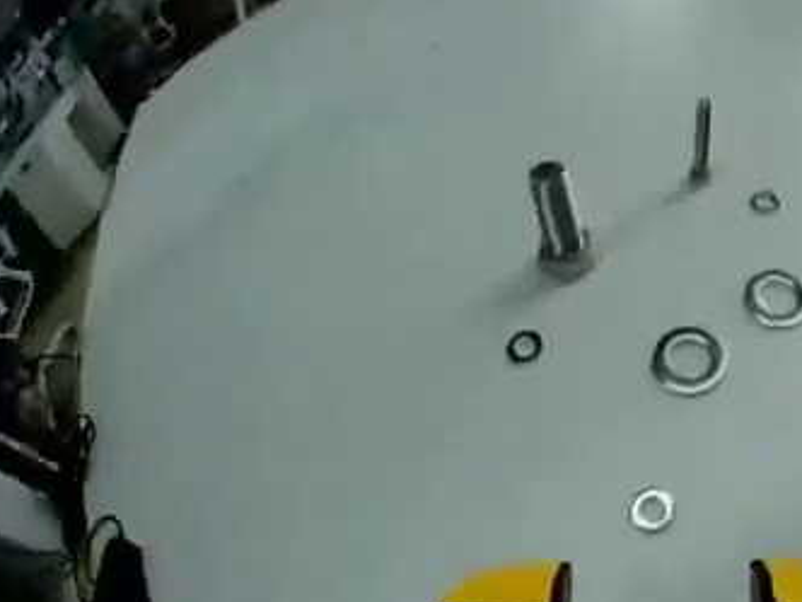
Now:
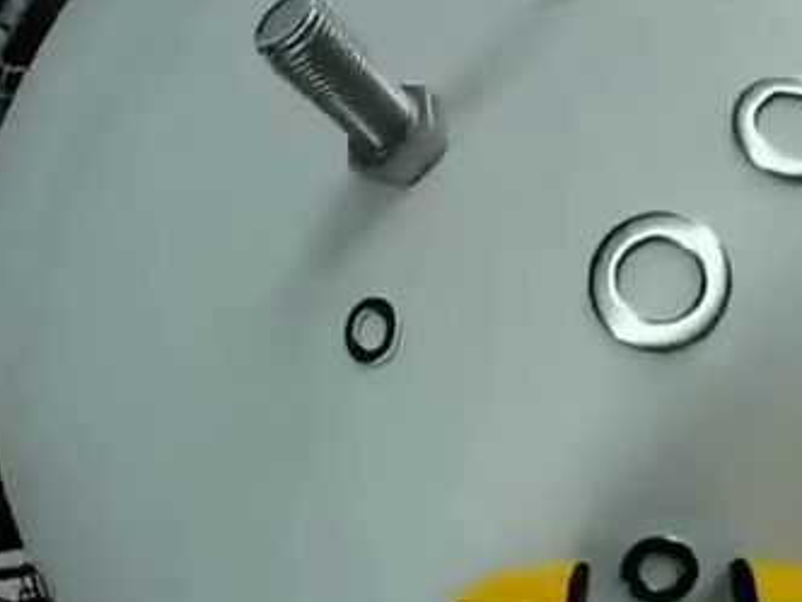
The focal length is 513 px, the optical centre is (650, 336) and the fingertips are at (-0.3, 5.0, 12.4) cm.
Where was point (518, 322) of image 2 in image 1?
[611, 364]
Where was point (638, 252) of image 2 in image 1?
[683, 345]
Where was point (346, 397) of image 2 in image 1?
[498, 382]
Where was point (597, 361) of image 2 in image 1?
[647, 393]
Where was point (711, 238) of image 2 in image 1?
[721, 346]
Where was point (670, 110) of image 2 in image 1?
[715, 277]
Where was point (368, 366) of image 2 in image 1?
[518, 365]
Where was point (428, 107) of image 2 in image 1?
[590, 243]
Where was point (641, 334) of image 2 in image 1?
[673, 384]
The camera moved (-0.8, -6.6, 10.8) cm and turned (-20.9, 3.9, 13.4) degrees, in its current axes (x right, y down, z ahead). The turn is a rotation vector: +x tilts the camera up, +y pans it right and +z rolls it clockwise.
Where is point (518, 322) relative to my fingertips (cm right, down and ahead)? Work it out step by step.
In image 1: (611, 364)
Lens distortion: small
Corrected for the turn = (611, 364) rotated by (20.9, -3.9, -13.4) degrees = (558, 186)
Disparity in y = 186 - 322 = -136 px
Pixels from centre = 186 - 336 = -150 px
Depth = (focal length · move down - pixels from centre · move ahead) / disparity = (513 · (-6.6) - (-150) · 10.8) / (-136) = (-3385.8 - (-1620)) / (-136) = -1765.8 / (-136) = 13.0 cm
Right of the camera = (x - centre x) · depth / focal length = (518 - 650) · 13.0 / 513 = -3.3 cm
Down from the camera = (y - centre y) · depth / focal length = (322 - 336) · 13.0 / 513 = -0.4 cm
Offset = (right, down, depth) - fingertips = (-3.3, -0.4, 13.0) - (-0.3, 5.0, 12.4) = (-3.0, -5.4, 0.6) cm
Would the fingertips close on that exact spot? no
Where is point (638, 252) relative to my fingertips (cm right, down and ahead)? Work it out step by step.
In image 1: (683, 345)
Lens distortion: small
Corrected for the turn = (683, 345) rotated by (20.9, -3.9, -13.4) degrees = (627, 148)
Disparity in y = 148 - 252 = -104 px
Pixels from centre = 148 - 336 = -188 px
Depth = (focal length · move down - pixels from centre · move ahead) / disparity = (513 · (-6.6) - (-188) · 10.8) / (-104) = (-3385.8 - (-2030.4)) / (-104) = -1355.4 / (-104) = 13.0 cm
Right of the camera = (x - centre x) · depth / focal length = (638 - 650) · 13.0 / 513 = -0.3 cm
Down from the camera = (y - centre y) · depth / focal length = (252 - 336) · 13.0 / 513 = -2.1 cm
Offset = (right, down, depth) - fingertips = (-0.3, -2.1, 13.0) - (-0.3, 5.0, 12.4) = (0.0, -7.1, 0.6) cm
Would the fingertips close on that exact spot? no
